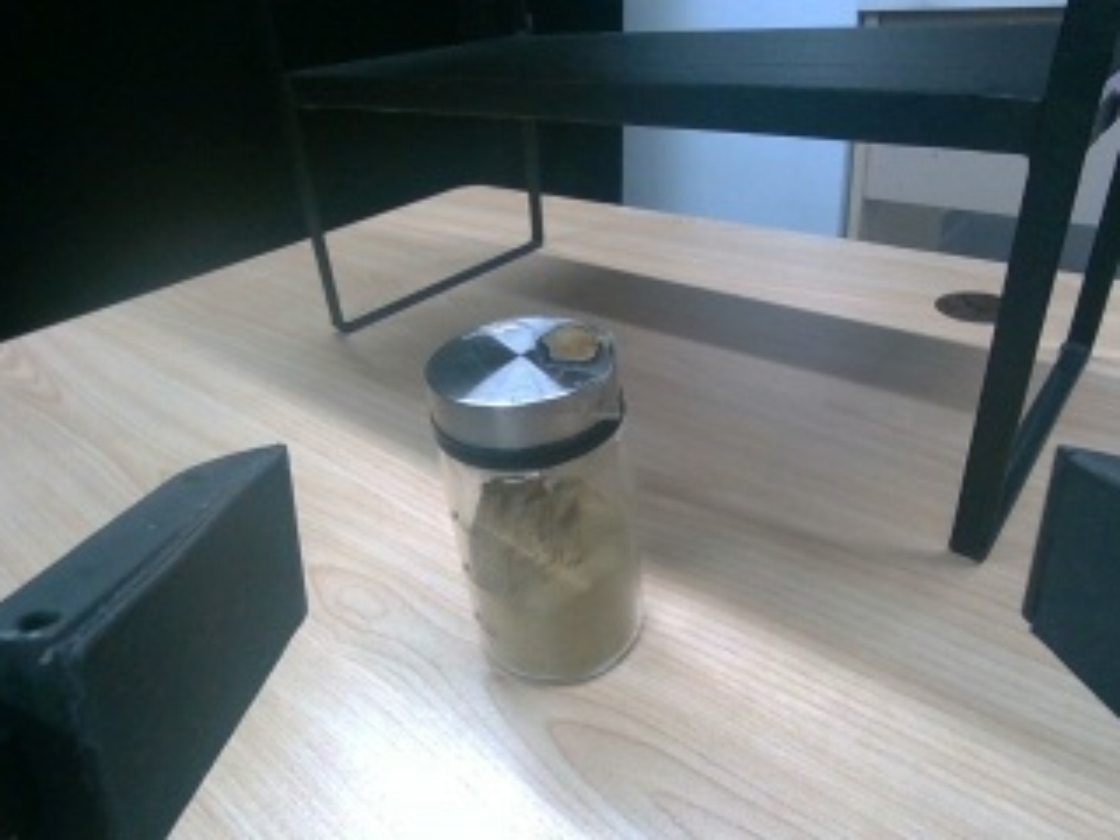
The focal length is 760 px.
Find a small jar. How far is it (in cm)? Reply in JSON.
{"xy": [526, 386], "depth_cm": 27.0}
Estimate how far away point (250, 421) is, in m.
0.528
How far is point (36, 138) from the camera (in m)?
0.832
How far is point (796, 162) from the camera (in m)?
1.814
